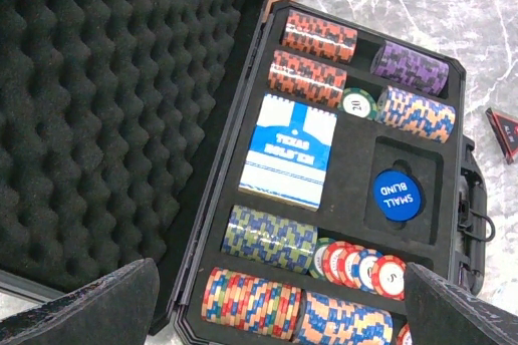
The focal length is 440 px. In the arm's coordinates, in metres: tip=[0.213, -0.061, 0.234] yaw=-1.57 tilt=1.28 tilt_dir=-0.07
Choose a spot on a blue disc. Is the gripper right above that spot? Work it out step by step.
Blue disc: at (396, 189)
Spot straight below the gripper: (228, 334)
Gap right in the image: about 0.143 m
Gap up in the image: about 0.137 m
Image right, in the arm's axes = (cos(yaw), sin(yaw)) = (cos(-1.57), sin(-1.57)) = (0.001, -1.000)
Image up, in the arm's axes = (-sin(yaw), cos(yaw)) = (1.000, 0.001)
Move = gap right * image right + gap up * image up = 0.143 * (0.001, -1.000) + 0.137 * (1.000, 0.001) = (0.137, -0.143) m
New position = tip + move = (0.213, -0.061) + (0.137, -0.143) = (0.350, -0.204) m
Distance to move = sqrt(0.137^2 + (-0.143)^2) = 0.198 m
Lined up (within 0.02 m)? 0.198 >= 0.02, so no
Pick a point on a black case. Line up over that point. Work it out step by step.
Black case: at (67, 93)
Spot straight below the gripper: (228, 334)
Gap right in the image: about -0.107 m
Gap up in the image: about 0.116 m
Image right, in the arm's axes = (cos(yaw), sin(yaw)) = (cos(-1.57), sin(-1.57)) = (0.001, -1.000)
Image up, in the arm's axes = (-sin(yaw), cos(yaw)) = (1.000, 0.001)
Move = gap right * image right + gap up * image up = -0.107 * (0.001, -1.000) + 0.116 * (1.000, 0.001) = (0.116, 0.107) m
New position = tip + move = (0.213, -0.061) + (0.116, 0.107) = (0.329, 0.046) m
Distance to move = sqrt(0.116^2 + 0.107^2) = 0.158 m
Lined up already (within 0.02 m)? 0.158 >= 0.02, so no
